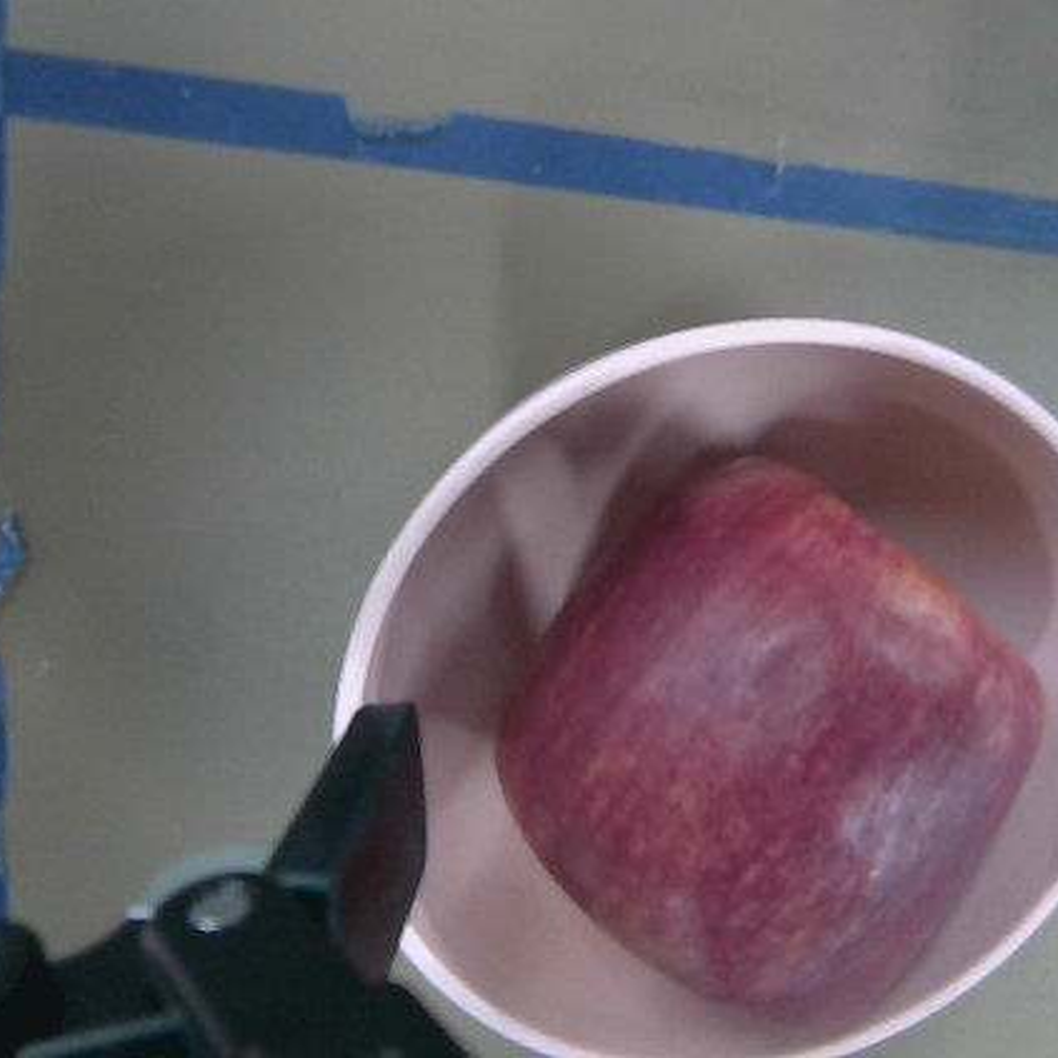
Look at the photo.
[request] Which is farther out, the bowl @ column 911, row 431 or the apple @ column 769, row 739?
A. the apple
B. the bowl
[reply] B
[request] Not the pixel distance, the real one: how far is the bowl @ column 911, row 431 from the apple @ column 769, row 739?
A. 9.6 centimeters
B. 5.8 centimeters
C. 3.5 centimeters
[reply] B
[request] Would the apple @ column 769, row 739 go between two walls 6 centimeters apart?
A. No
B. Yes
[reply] A
